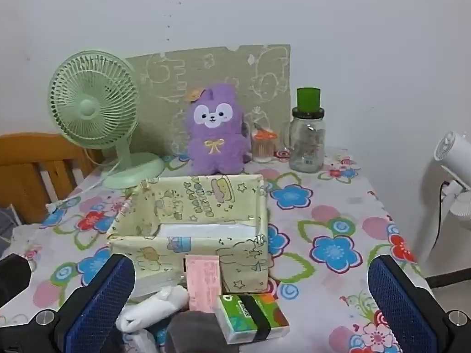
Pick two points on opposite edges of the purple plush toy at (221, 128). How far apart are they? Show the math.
Real size ≈ 12.6 cm
Edges: (187, 130), (241, 128)
Size in pixels = √((241 - 187)² + (130 - 128)²) = 54 px
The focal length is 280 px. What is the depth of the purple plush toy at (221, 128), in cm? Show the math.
Distance from the camera = focal length × real size / size in pixels = 280 × 12.6 / 54 = 65.3 cm
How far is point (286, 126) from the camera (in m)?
0.723
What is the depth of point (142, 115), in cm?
72.0
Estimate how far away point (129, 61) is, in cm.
65.1
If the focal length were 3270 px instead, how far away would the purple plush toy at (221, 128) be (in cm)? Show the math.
Distance from the camera = focal length × real size / size in pixels = 3270 × 12.6 / 54 = 763.0 cm
